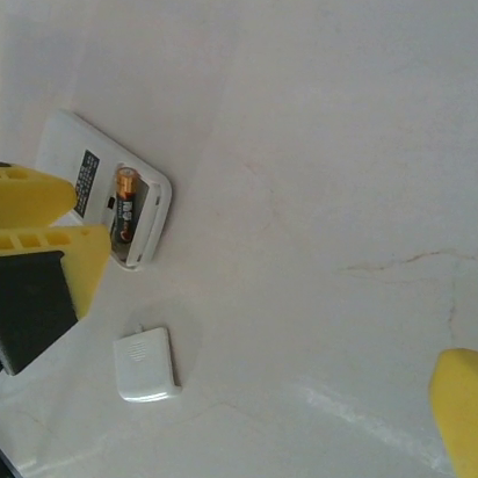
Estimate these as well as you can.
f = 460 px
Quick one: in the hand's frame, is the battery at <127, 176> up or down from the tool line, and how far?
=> down by 2.0 centimetres
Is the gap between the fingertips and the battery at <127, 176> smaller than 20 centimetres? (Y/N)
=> Y
